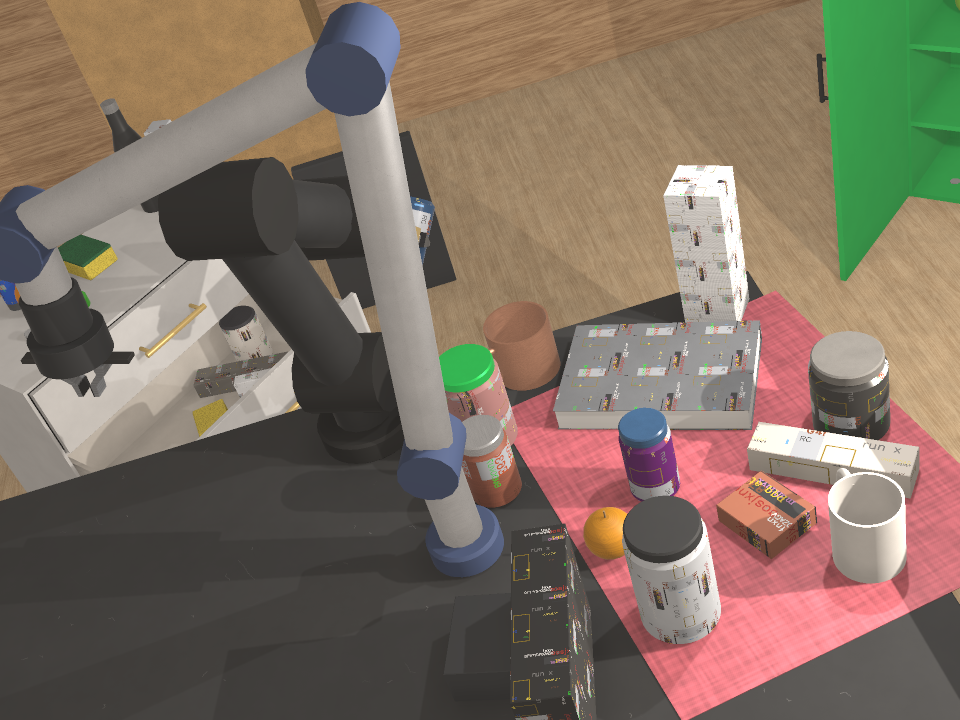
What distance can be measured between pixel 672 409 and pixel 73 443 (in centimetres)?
112.7

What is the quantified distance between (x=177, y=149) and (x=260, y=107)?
0.098 metres

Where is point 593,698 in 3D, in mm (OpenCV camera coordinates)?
(117, 349, 1247)

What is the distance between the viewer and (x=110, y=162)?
1.139 meters

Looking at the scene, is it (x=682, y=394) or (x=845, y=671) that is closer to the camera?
(x=845, y=671)

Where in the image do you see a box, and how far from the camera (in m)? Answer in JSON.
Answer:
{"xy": [829, 455], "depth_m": 1.384}

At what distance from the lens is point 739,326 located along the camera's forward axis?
1.594 meters

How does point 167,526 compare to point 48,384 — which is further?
point 48,384

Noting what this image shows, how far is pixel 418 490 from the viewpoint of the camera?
52.91 inches

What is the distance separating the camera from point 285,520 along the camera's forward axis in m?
1.576

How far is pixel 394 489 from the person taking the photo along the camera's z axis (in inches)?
61.82

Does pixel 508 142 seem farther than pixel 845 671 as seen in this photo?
Yes

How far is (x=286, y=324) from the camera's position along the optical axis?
4.730 feet

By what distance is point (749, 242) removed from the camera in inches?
121.45

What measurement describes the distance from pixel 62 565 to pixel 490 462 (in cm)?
61.3

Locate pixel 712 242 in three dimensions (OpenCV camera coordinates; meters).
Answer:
(0.299, -0.151, 1.553)

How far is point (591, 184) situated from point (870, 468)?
2.204 m

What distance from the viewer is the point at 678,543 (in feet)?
3.928
